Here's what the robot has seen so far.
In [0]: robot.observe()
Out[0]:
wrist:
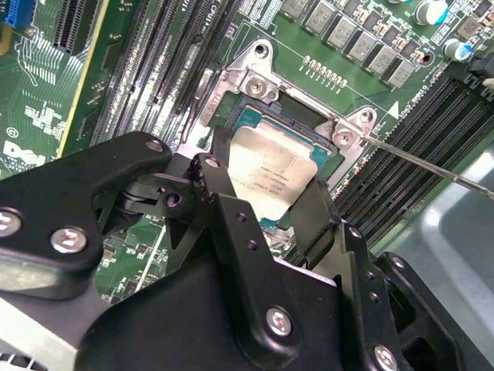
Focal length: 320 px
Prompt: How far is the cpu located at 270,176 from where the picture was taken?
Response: 0.150 m

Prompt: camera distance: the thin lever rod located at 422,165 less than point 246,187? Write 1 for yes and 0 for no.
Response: 1

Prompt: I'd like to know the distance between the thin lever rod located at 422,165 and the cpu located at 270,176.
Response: 0.064 m

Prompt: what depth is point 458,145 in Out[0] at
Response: 0.153 m

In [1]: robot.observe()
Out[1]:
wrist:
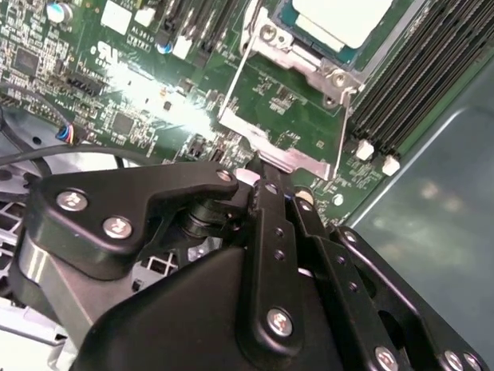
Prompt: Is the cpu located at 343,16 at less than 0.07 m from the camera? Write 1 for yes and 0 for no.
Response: 0

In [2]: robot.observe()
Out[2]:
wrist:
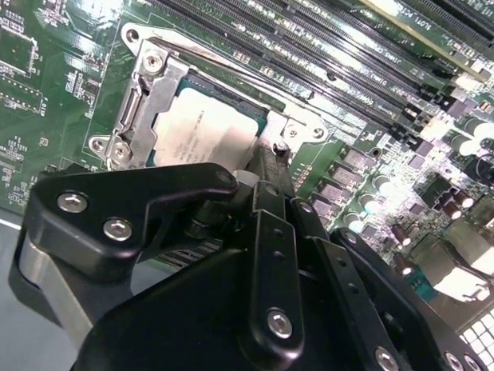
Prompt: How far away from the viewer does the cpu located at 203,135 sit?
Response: 0.150 m

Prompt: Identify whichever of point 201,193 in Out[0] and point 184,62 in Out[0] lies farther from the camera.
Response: Point 184,62 in Out[0]

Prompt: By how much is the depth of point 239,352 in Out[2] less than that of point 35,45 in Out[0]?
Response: 0.068 m

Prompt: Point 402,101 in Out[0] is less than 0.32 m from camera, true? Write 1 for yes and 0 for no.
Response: 1

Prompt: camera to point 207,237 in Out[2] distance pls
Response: 0.111 m

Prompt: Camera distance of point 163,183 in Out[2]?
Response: 0.092 m

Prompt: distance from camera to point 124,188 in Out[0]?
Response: 0.099 m

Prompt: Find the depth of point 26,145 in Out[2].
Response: 0.161 m

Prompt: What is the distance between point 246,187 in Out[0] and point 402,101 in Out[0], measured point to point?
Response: 0.082 m

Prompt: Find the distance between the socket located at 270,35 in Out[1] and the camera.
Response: 0.164 m

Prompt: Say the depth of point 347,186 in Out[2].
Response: 0.170 m

